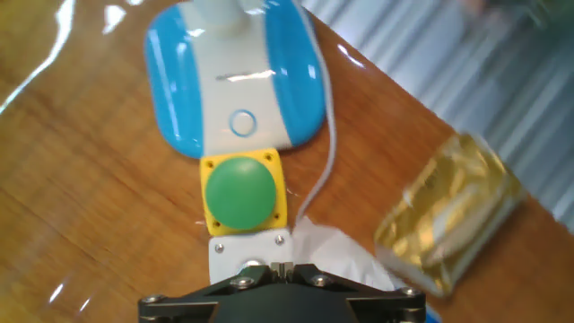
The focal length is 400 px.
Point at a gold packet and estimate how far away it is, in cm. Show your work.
Pixel: (448, 215)
Edges: (400, 277), (495, 154)
Size in pixels = sqrt((495 - 400)**2 + (277 - 154)**2) = 155 px
Actual size ~ 14.9 cm
Distance from the camera = focal length * actual size / size in pixels = 400 * 14.9 / 155 = 38.5 cm
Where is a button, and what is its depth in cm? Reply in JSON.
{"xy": [239, 192], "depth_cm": 34.0}
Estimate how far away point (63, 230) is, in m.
0.42
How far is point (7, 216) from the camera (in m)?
0.42
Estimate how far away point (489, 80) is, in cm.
43.3
